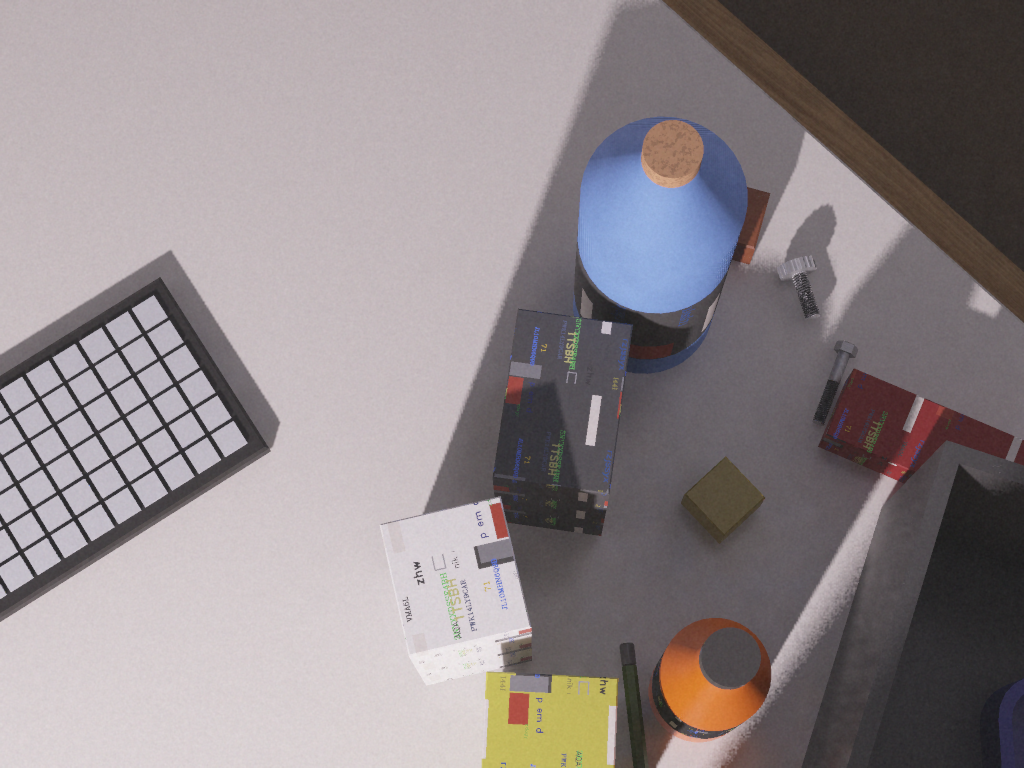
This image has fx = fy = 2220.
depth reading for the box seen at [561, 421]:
122 cm
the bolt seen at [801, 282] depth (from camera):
138 cm
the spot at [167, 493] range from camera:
136 cm
